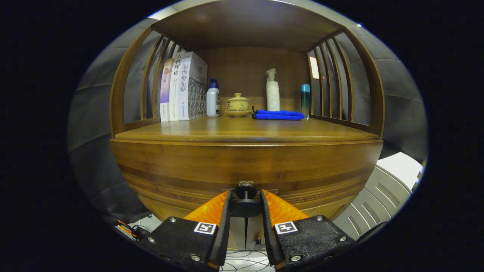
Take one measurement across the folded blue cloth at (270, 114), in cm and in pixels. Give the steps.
Physical span ≈ 14.4 cm
Endpoints: (252, 112), (304, 118)
Apparent span = √((304 − 252)² + (118 − 112)²) = 52 px
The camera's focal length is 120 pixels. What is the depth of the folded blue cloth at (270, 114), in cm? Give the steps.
Distance from the camera = focal length × physical span ÷ apparent span = 120 × 14.4 ÷ 52 = 33.2 cm
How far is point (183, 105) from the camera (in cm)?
30.1
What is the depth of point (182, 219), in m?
0.064
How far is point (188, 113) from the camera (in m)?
0.315
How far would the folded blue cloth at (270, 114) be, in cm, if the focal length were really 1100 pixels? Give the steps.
Distance from the camera = focal length × physical span ÷ apparent span = 1100 × 14.4 ÷ 52 = 304.6 cm
